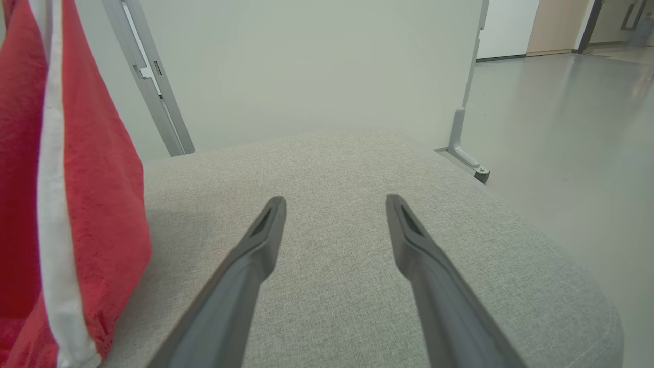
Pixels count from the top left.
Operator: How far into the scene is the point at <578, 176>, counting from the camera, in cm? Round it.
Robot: ~95 cm
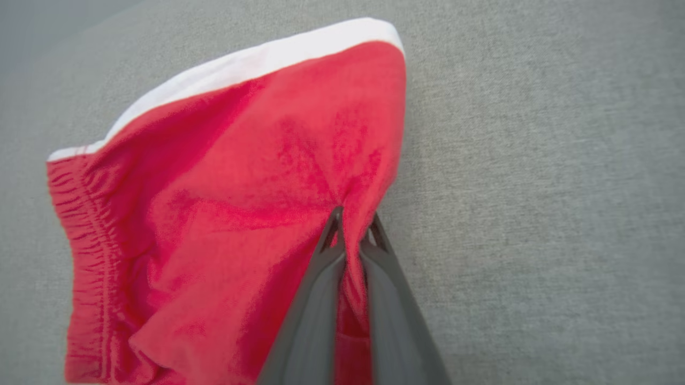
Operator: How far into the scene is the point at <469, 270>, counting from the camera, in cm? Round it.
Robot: ~11 cm
